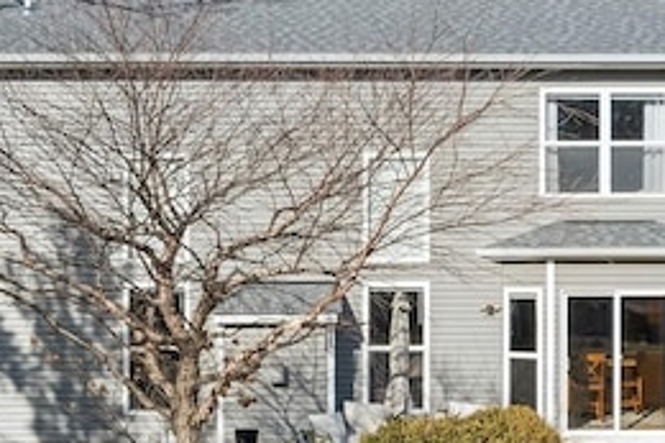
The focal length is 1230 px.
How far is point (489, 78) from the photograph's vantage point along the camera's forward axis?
56.1 feet

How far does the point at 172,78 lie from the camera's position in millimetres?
11004

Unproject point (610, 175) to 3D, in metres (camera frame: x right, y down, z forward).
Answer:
(3.87, -0.64, 17.47)

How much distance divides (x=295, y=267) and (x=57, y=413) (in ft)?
25.8

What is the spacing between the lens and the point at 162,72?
10.8 metres

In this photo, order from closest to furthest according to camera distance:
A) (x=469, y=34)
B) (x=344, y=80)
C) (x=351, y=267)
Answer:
(x=351, y=267) < (x=344, y=80) < (x=469, y=34)

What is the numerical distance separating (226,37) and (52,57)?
2.64 m

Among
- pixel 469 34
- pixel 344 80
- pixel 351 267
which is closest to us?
pixel 351 267

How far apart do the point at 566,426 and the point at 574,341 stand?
114 centimetres

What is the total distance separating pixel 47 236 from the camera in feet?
55.5

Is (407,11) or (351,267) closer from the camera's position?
(351,267)

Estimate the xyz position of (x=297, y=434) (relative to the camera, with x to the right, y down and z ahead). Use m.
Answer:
(-0.48, 2.93, 16.84)

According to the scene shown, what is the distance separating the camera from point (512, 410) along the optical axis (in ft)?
34.3

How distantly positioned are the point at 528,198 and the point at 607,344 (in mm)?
2300

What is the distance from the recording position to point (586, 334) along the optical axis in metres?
16.6

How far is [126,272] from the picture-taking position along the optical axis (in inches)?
661

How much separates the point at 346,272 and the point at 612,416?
298 inches

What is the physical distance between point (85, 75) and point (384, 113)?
358cm

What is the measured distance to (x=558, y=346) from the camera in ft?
54.2

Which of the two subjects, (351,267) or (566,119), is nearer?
(351,267)

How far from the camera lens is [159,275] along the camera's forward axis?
1014 cm

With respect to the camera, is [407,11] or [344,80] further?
[407,11]

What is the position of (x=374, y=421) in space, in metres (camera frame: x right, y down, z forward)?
(0.49, 2.31, 14.19)
